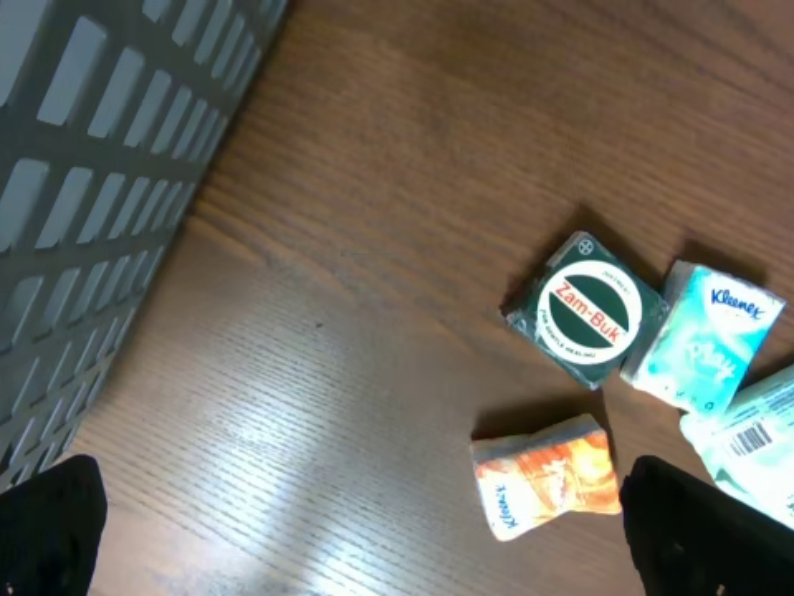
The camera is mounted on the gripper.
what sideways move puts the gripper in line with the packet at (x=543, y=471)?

It comes to 0.100 m right.

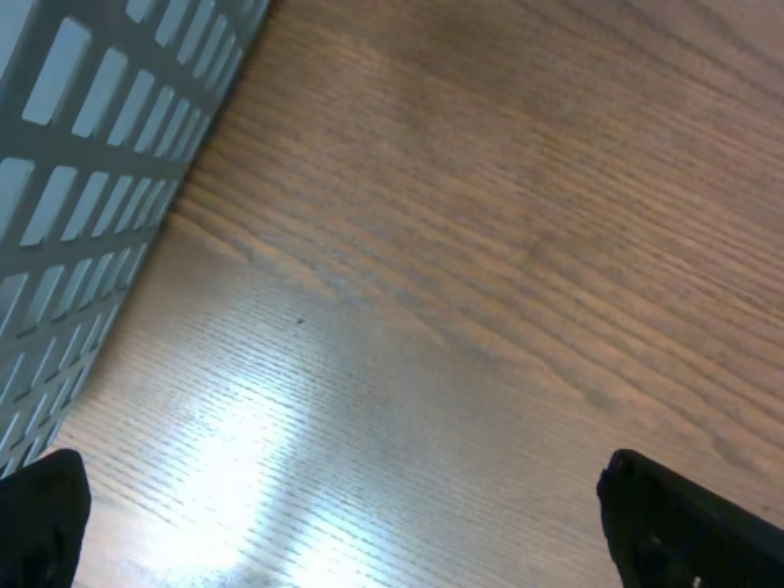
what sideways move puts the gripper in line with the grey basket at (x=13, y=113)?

It comes to 0.076 m left.

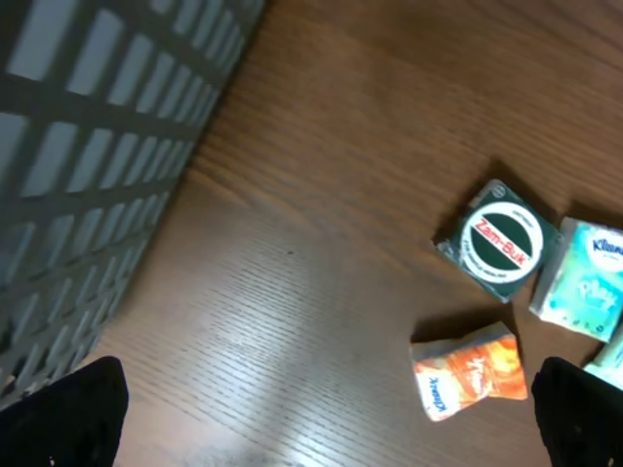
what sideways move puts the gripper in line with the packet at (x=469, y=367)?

It comes to 0.100 m right.

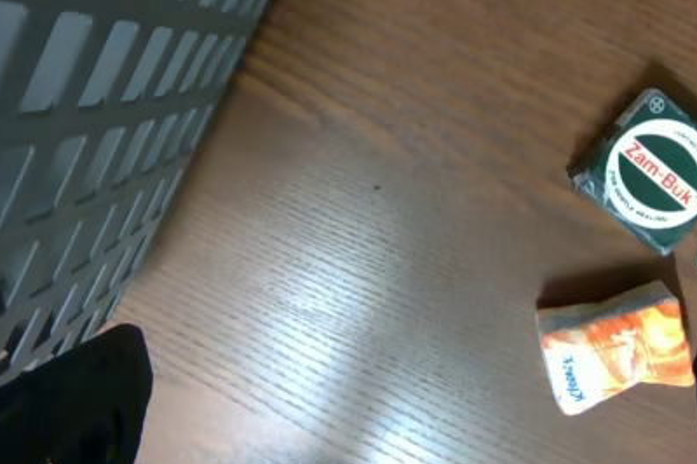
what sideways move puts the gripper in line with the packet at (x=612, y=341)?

It comes to 0.101 m right.

